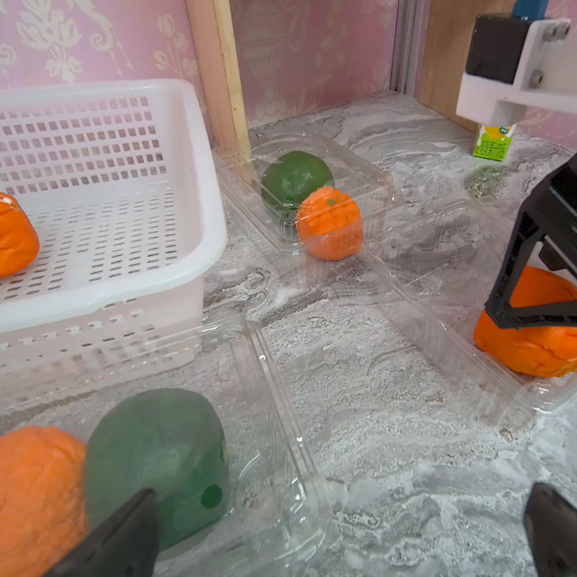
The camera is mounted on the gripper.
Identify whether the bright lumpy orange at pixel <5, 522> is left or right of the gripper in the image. left
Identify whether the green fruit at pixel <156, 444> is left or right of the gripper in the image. left
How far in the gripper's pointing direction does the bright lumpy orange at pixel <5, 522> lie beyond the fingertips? approx. 3.1 cm
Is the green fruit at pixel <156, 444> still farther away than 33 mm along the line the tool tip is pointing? yes
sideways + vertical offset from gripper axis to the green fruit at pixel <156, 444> left: 8.1 cm; down: 3.9 cm
